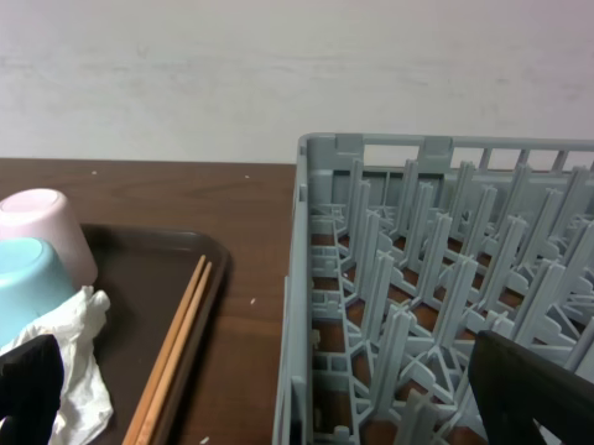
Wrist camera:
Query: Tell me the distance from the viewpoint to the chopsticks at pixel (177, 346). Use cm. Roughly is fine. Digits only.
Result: 29
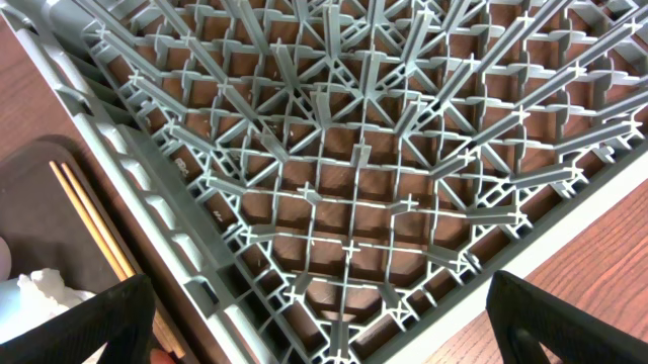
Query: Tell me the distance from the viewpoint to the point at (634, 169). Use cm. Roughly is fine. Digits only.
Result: 28
